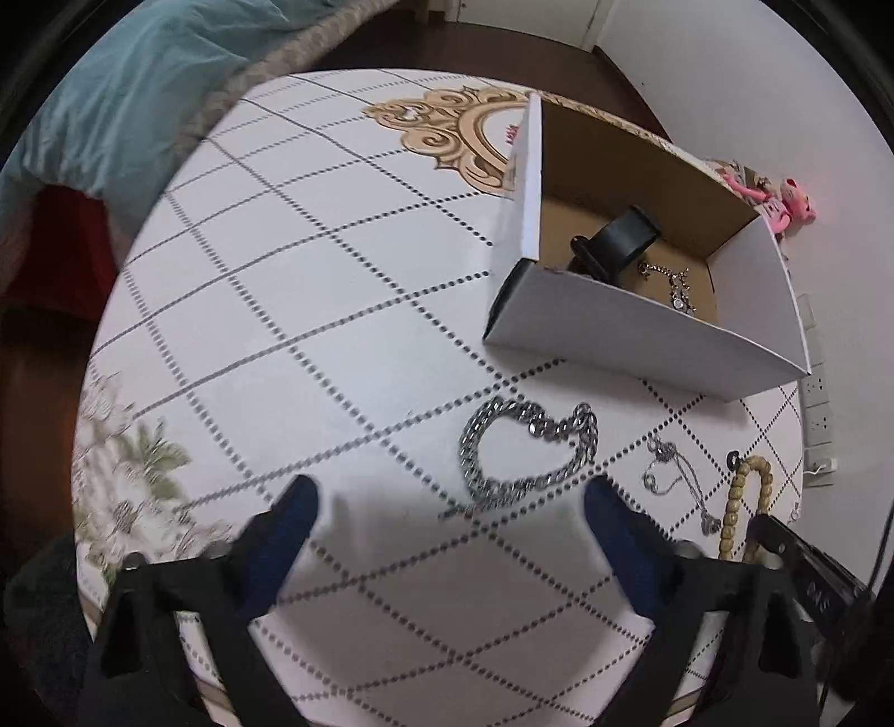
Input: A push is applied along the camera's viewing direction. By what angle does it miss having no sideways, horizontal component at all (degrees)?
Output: 19
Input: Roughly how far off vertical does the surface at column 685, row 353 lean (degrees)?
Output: 1
